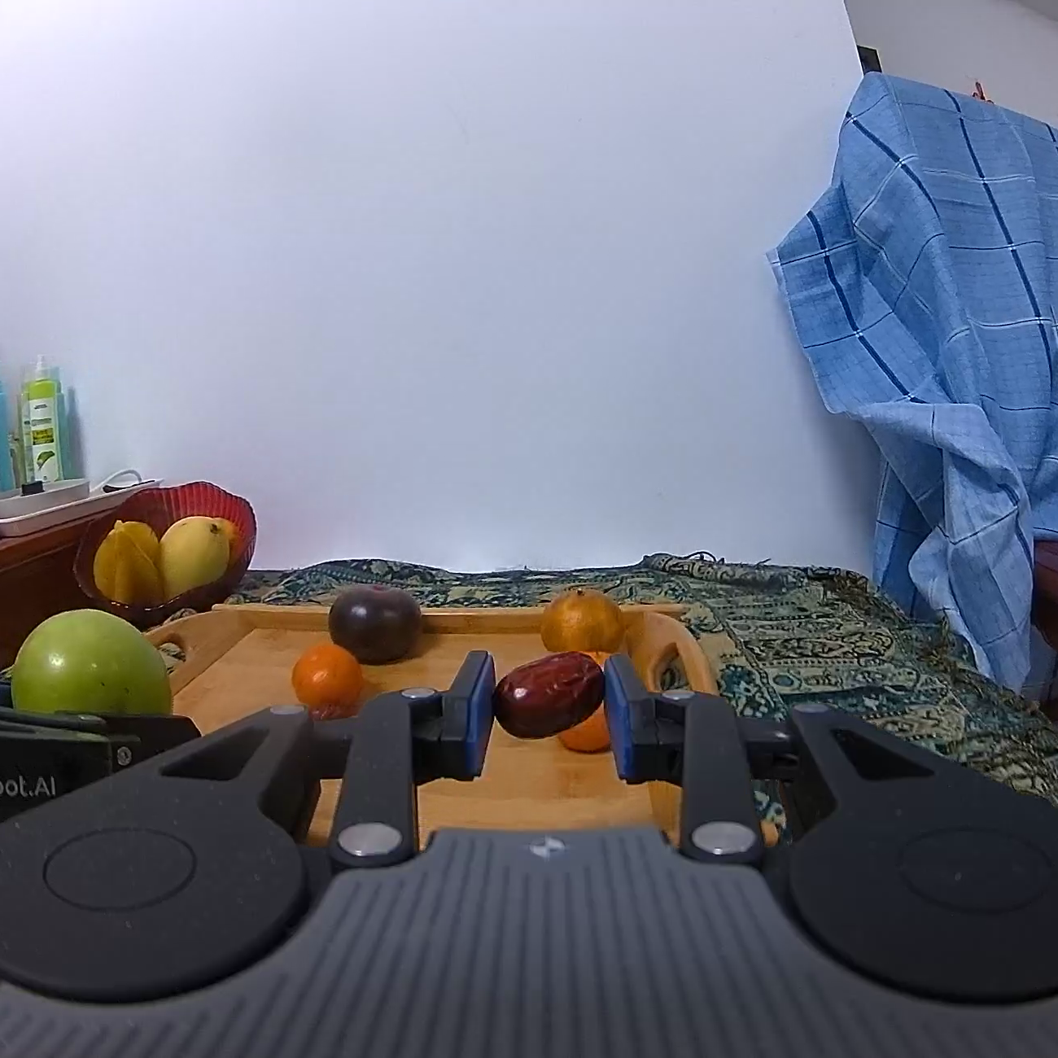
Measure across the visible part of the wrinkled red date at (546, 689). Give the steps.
True span ≈ 1.7 cm
Opposite edges: (537, 660), (561, 731)
Apparent span = √((561 − 537)² + (731 − 660)²) = 75 px
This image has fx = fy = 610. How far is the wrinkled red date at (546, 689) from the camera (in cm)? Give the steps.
Depth = focal length × true span ÷ apparent span = 610 × 1.7 ÷ 75 = 13.8 cm
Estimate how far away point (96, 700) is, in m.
0.13
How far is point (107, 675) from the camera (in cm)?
13.6
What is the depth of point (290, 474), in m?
0.75
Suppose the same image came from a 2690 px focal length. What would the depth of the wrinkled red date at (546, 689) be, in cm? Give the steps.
Depth = focal length × true span ÷ apparent span = 2690 × 1.7 ÷ 75 = 61.0 cm
